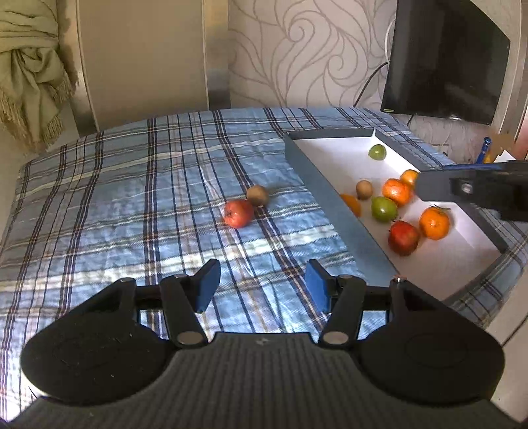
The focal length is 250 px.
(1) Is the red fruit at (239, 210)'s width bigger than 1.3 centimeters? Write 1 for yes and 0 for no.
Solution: 1
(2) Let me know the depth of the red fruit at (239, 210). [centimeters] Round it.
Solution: 25
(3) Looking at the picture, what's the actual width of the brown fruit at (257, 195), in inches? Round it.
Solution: 1
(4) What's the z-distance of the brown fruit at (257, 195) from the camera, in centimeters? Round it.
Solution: 28
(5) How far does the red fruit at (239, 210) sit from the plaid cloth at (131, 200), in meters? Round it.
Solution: 0.15
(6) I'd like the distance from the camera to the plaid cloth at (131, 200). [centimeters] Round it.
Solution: 29
